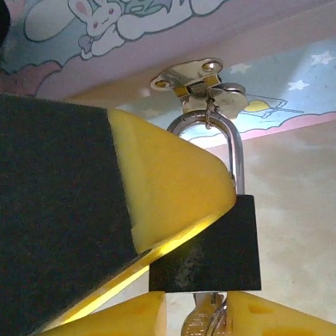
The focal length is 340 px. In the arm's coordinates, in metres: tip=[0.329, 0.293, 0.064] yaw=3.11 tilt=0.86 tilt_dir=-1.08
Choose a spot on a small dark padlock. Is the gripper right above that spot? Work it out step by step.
Small dark padlock: at (216, 246)
Going straight down, the gripper lands at: (206, 307)
Gap right in the picture ≈ 0.006 m
Gap up in the picture ≈ 0.017 m
Picture right, in the arm's axes = (cos(yaw), sin(yaw)) = (cos(3.11), sin(3.11)) = (-1.000, 0.032)
Picture up, in the arm's axes = (-sin(yaw), cos(yaw)) = (-0.032, -1.000)
Move = gap right × picture right + gap up × picture up = 0.006 × (-1.000, 0.032) + 0.017 × (-0.032, -1.000) = (-0.007, -0.017) m
Goal = tip + move = (0.329, 0.293) + (-0.007, -0.017) = (0.322, 0.276) m
Distance to move = √((-0.007)² + (-0.017)²) = 0.018 m
Lined up (within 0.02 m)? 0.018 < 0.02, so yes
